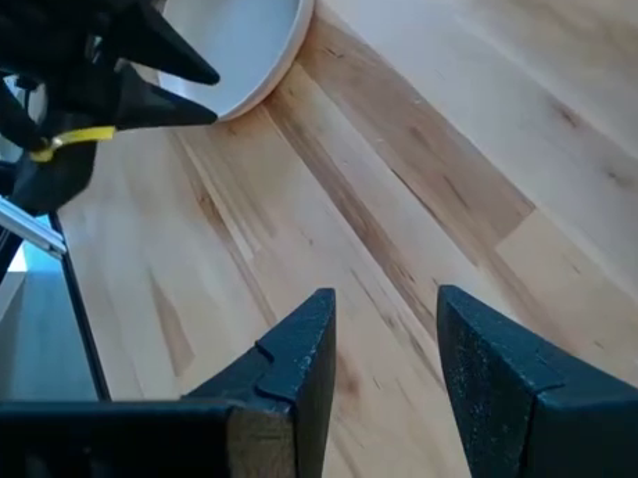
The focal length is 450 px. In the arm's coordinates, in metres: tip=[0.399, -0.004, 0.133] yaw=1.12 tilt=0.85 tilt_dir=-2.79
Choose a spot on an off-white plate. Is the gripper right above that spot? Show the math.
Off-white plate: at (242, 18)
Spot straight below the gripper: (549, 310)
Offset right in the picture ≈ -0.224 m
Offset up in the picture ≈ 0.248 m
Picture right, in the arm's axes = (cos(yaw), sin(yaw)) = (cos(1.12), sin(1.12)) = (0.436, 0.900)
Picture up, in the arm's axes = (-sin(yaw), cos(yaw)) = (-0.900, 0.436)
Move = offset right · picture right + offset up · picture up = -0.224 · (0.436, 0.900) + 0.248 · (-0.900, 0.436) = (-0.321, -0.093) m
Target = tip + move = (0.399, -0.004) + (-0.321, -0.093) = (0.078, -0.097) m
Distance to move = √((-0.321)² + (-0.093)²) = 0.334 m
Lined up (within 0.02 m)? 0.334 ≥ 0.02, so no
